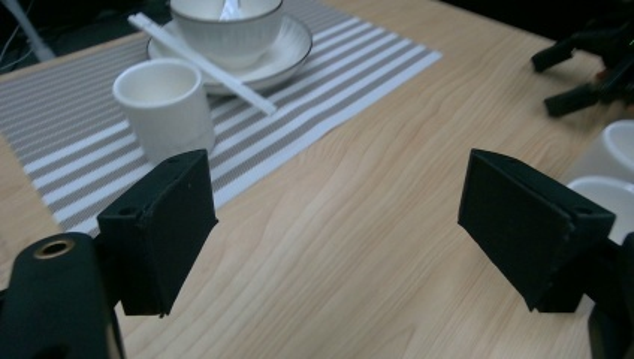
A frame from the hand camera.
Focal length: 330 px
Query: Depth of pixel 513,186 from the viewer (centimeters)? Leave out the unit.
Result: 8.0
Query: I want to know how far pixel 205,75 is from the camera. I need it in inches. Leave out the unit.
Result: 13.2
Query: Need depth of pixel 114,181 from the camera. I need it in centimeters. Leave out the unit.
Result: 26.6
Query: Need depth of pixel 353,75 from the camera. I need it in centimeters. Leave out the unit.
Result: 38.3
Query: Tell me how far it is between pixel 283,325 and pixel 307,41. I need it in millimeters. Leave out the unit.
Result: 304
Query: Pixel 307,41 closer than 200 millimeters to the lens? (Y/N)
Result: N
